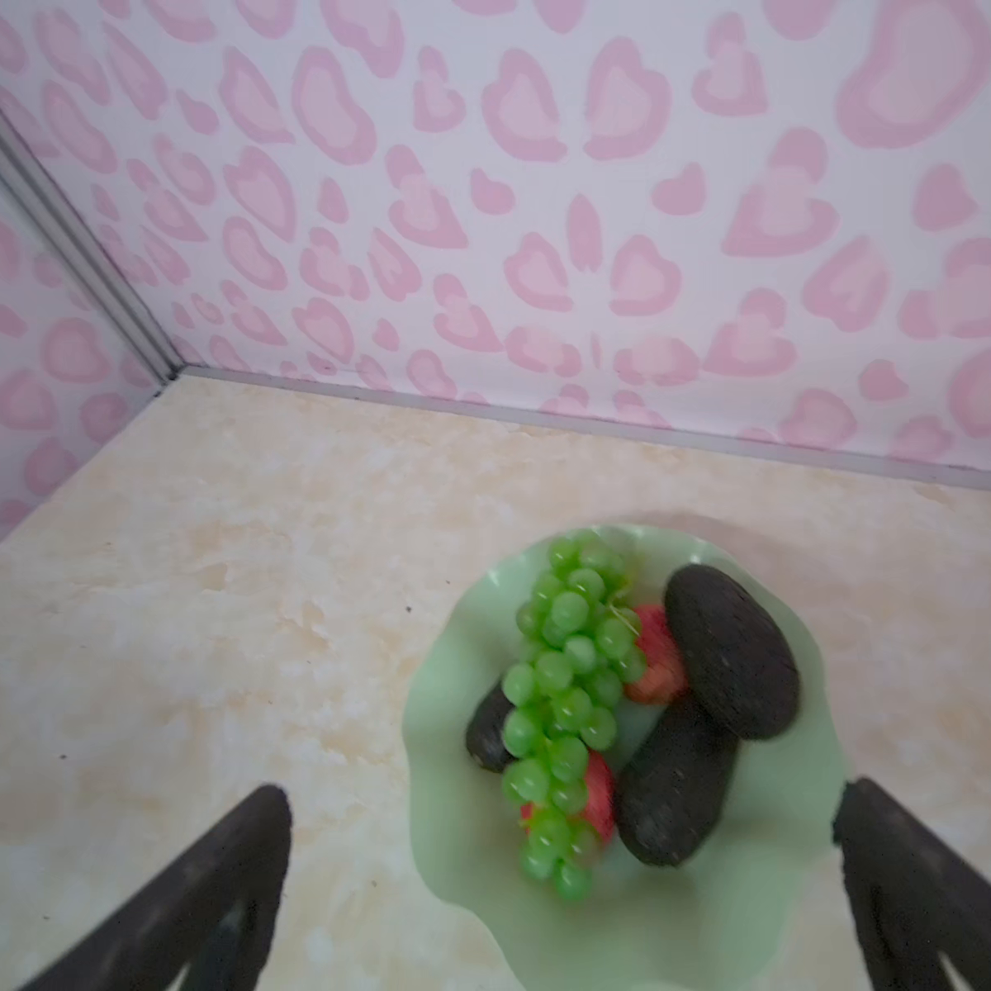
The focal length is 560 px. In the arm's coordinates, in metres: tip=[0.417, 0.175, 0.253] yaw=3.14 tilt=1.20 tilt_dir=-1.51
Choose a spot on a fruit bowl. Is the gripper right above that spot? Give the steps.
Fruit bowl: pixel (689, 923)
Going straight down, the gripper lands at: (635, 943)
Offset right in the picture: about 0.025 m
Offset up in the picture: about 0.007 m
Picture right, in the arm's axes = (cos(yaw), sin(yaw)) = (cos(3.14), sin(3.14)) = (-1.000, 0.002)
Picture up, in the arm's axes = (-sin(yaw), cos(yaw)) = (-0.002, -1.000)
Move = offset right * picture right + offset up * picture up = 0.025 * (-1.000, 0.002) + 0.007 * (-0.002, -1.000) = (-0.025, -0.007) m
Target = tip + move = (0.417, 0.175) + (-0.025, -0.007) = (0.392, 0.168) m
Distance to move = sqrt((-0.025)^2 + (-0.007)^2) = 0.026 m
Lined up (within 0.02 m)? 0.026 >= 0.02, so no
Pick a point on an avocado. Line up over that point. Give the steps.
Avocado: pixel (739, 658)
Going straight down, the gripper lands at: (635, 943)
Offset right in the picture: about 0.064 m
Offset up in the picture: about 0.101 m
Picture right, in the arm's axes = (cos(yaw), sin(yaw)) = (cos(3.14), sin(3.14)) = (-1.000, 0.002)
Picture up, in the arm's axes = (-sin(yaw), cos(yaw)) = (-0.002, -1.000)
Move = offset right * picture right + offset up * picture up = 0.064 * (-1.000, 0.002) + 0.101 * (-0.002, -1.000) = (-0.064, -0.101) m
Target = tip + move = (0.417, 0.175) + (-0.064, -0.101) = (0.353, 0.074) m
Distance to move = sqrt((-0.064)^2 + (-0.101)^2) = 0.120 m
Lined up already (within 0.02 m)? 0.120 >= 0.02, so no
